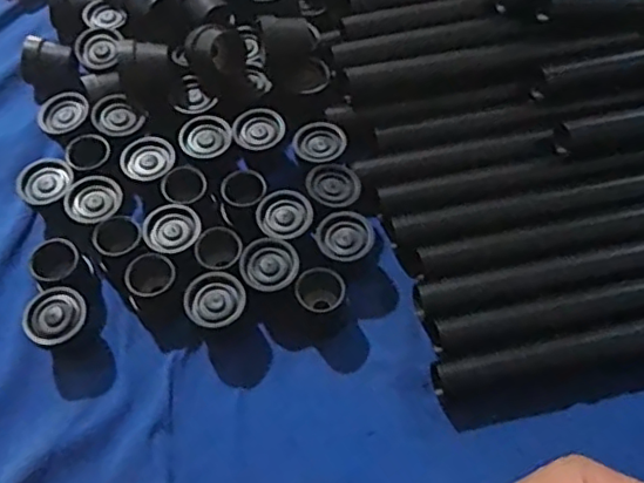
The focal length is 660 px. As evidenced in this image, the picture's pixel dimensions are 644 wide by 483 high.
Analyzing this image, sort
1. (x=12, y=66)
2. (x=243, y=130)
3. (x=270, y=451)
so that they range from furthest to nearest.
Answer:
(x=12, y=66), (x=243, y=130), (x=270, y=451)

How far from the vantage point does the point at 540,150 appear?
0.460 m

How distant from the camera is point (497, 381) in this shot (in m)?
0.386

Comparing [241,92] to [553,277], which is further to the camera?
[241,92]

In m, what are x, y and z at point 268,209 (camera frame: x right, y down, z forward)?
(-0.035, -0.021, 0.423)

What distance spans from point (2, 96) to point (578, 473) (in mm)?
464

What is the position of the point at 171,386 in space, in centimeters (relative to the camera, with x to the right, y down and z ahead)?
(-9.0, 8.6, 39.4)

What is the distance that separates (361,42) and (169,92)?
0.474ft

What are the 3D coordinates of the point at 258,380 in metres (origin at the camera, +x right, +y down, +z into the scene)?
(-0.038, 0.084, 0.398)

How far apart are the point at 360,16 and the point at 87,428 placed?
342mm

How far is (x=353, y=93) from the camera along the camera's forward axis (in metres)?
0.475

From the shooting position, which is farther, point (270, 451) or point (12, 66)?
point (12, 66)

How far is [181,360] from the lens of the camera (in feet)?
1.322

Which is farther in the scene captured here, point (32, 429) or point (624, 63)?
point (624, 63)

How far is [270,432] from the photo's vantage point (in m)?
0.382

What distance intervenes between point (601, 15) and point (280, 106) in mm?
244

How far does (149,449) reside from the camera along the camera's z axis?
373mm

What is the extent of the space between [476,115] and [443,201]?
78 millimetres

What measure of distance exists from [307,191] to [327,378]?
0.119 m

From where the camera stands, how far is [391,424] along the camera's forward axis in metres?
0.383

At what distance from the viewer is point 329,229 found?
0.415 meters

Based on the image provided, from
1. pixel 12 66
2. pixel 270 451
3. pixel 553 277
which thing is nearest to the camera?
pixel 270 451

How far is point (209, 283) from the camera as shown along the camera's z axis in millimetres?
397
